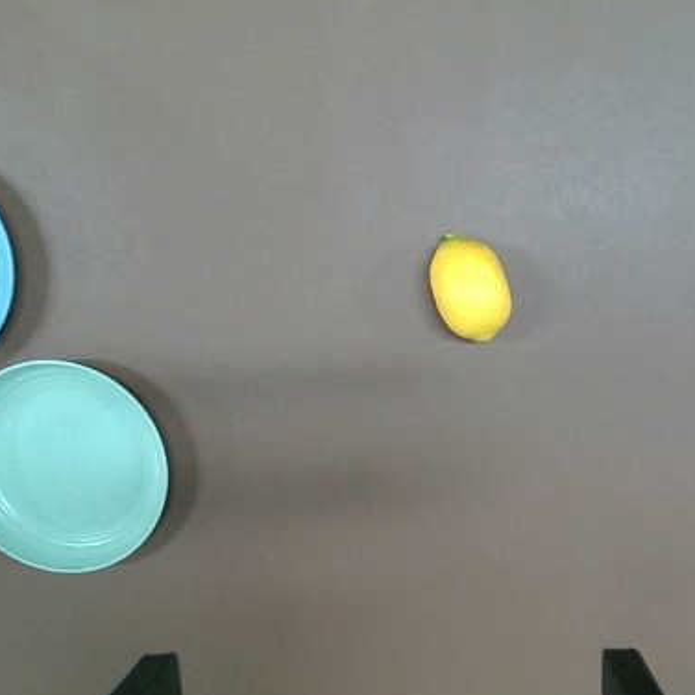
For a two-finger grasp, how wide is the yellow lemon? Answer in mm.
60mm
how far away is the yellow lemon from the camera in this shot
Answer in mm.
569mm
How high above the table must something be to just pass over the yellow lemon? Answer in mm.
52mm
